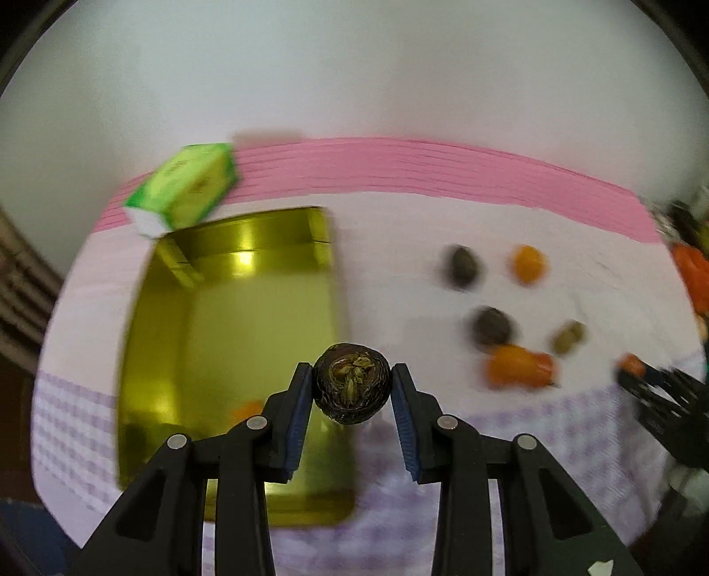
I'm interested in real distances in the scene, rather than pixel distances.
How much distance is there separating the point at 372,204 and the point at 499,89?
0.977 feet

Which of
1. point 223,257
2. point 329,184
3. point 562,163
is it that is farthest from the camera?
point 562,163

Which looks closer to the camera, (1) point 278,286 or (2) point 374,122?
(1) point 278,286

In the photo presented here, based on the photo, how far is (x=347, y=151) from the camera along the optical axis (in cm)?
35.5

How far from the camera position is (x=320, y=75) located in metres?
0.284

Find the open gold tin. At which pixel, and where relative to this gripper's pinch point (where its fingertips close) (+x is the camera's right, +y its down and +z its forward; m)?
(194, 336), offset (-0.141, -0.003, 0.083)

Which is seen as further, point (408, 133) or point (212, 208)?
point (408, 133)

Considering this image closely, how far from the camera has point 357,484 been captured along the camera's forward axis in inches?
6.30

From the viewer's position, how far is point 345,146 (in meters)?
0.363

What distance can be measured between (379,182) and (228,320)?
0.781 feet

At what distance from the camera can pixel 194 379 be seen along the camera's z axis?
0.195 metres

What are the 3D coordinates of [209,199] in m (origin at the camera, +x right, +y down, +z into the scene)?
(-0.176, -0.124, 0.286)

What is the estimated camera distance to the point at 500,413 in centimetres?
18.2

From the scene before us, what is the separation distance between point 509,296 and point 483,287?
0.030 meters

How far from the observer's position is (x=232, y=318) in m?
0.223

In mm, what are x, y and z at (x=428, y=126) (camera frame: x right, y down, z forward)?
(120, -275, 356)

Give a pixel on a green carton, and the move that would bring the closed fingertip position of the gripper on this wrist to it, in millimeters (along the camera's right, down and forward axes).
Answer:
(186, 188), offset (-184, -159, 113)

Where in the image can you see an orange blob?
(247, 409)

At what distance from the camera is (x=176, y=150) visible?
0.353 metres

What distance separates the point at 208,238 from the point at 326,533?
10.74 inches
